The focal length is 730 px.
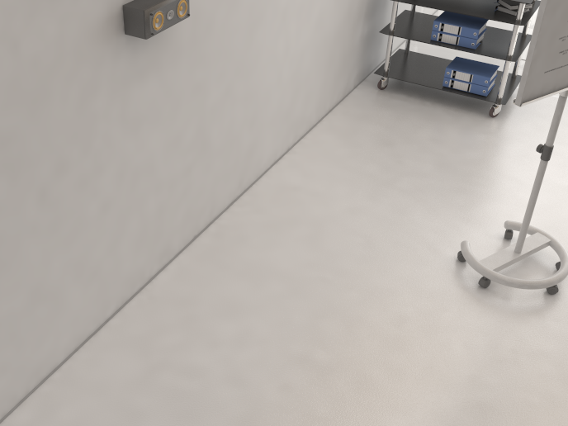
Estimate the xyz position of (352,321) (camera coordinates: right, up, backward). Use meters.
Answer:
(0.32, -0.51, -3.49)

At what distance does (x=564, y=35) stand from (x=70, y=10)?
197cm

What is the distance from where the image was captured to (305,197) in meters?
4.35

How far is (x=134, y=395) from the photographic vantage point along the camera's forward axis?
3.05 m

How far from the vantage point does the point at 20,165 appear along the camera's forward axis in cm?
256

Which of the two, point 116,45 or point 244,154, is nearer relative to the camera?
point 116,45

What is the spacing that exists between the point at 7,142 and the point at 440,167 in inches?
117

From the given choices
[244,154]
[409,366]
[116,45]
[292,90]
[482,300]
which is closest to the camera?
[116,45]

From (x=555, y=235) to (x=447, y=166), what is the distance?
2.78 feet

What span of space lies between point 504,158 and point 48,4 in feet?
10.8

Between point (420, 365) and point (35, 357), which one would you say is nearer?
point (35, 357)

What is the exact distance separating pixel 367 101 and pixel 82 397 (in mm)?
3241

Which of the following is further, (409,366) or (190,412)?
(409,366)

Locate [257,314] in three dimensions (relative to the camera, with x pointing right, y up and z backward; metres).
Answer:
(-0.13, -0.48, -3.50)

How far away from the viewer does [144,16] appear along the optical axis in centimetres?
278

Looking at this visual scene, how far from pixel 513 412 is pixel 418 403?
1.28ft

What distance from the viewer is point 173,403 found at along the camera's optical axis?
303cm

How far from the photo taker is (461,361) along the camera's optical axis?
332 centimetres

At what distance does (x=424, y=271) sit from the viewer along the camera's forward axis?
3836 mm

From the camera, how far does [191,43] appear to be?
3341 mm

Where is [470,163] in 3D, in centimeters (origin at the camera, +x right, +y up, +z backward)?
(120, 32, -476)

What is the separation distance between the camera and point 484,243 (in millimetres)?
4059

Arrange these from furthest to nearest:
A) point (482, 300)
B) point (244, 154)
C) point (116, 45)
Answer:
point (244, 154)
point (482, 300)
point (116, 45)
